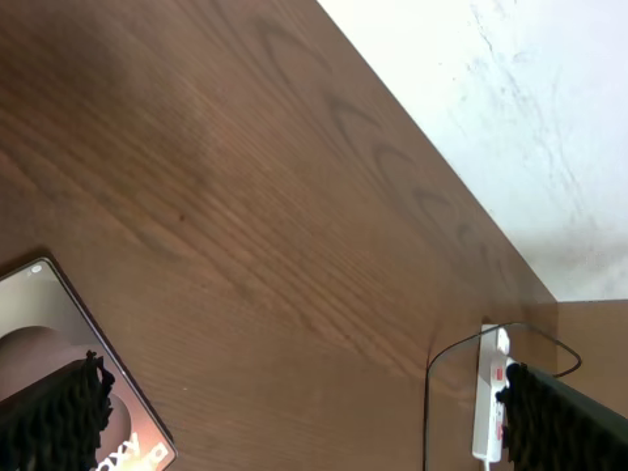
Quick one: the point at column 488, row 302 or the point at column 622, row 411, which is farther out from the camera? the point at column 622, row 411
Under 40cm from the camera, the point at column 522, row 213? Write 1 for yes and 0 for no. 0
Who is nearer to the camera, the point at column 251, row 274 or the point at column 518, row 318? the point at column 251, row 274
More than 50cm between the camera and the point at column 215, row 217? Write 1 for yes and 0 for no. 0
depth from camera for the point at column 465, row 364 roughly 65.5cm
